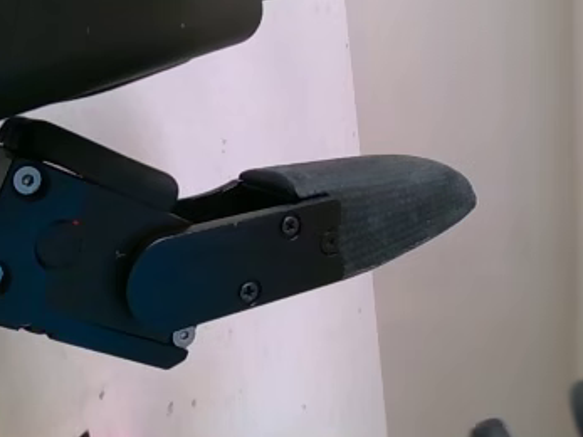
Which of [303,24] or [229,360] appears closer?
[229,360]

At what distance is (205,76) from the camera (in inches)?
9.83

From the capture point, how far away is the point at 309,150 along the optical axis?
14.44 inches

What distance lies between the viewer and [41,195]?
0.075m

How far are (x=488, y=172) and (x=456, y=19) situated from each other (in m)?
0.102

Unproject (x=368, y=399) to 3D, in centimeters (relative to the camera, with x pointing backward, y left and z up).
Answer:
(-48.5, -5.3, -12.7)

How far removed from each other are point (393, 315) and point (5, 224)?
17.57 inches

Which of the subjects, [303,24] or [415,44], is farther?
[415,44]

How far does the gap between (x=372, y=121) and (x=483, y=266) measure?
0.410 ft

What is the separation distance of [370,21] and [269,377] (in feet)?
0.807

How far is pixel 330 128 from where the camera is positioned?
400 millimetres

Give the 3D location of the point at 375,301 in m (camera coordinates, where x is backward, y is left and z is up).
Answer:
(-0.501, -0.060, -0.060)

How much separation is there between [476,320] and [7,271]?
17.65 inches

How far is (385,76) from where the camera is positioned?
44.6 cm

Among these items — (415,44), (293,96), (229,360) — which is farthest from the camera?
(415,44)

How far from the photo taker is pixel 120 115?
0.198 m

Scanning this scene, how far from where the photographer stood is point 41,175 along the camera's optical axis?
7.4cm

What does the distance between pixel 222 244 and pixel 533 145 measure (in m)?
0.390

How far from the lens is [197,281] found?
8.7 cm

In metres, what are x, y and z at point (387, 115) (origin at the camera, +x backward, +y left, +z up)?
(-0.453, -0.064, 0.070)

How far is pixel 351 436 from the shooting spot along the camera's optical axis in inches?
17.40

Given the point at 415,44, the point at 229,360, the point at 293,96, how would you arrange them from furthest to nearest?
the point at 415,44 → the point at 293,96 → the point at 229,360
